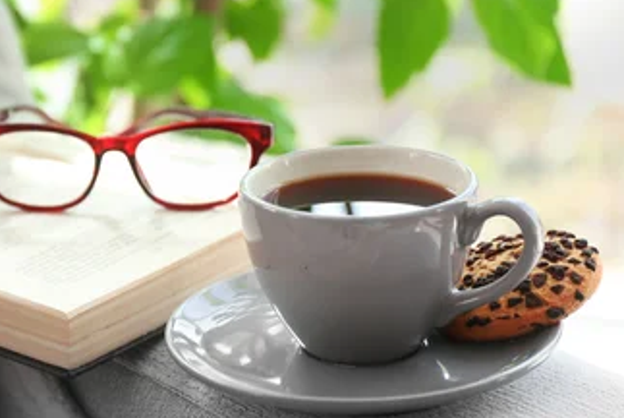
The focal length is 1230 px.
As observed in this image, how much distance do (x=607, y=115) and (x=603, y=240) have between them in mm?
208

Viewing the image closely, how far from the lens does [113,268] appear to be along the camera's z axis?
25.0 inches

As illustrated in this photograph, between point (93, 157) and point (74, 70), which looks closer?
point (93, 157)

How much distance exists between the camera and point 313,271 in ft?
1.84

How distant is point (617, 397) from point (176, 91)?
0.83 metres

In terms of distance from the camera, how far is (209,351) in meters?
0.60

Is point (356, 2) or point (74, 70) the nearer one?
point (74, 70)

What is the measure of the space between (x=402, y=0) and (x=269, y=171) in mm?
483

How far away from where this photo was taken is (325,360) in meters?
0.59

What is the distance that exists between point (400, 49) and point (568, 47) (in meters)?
0.97

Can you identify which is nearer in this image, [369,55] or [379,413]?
[379,413]

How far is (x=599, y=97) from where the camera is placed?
1987mm

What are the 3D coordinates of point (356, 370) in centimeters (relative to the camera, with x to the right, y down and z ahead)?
(2, 8, 58)

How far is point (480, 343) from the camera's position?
60 cm

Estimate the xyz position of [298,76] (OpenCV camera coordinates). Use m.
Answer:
(-0.02, -0.23, 2.11)

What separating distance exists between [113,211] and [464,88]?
1.41 meters

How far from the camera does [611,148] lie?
2.07 m

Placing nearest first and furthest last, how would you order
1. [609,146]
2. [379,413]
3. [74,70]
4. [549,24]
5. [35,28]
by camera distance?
[379,413] → [549,24] → [35,28] → [74,70] → [609,146]

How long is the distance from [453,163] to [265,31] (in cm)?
73

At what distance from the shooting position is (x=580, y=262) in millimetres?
596

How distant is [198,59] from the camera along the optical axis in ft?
3.78

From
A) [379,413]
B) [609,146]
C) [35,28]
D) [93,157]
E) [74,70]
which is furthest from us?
[609,146]

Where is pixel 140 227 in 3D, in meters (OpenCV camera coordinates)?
(-0.10, 0.01, 0.69)
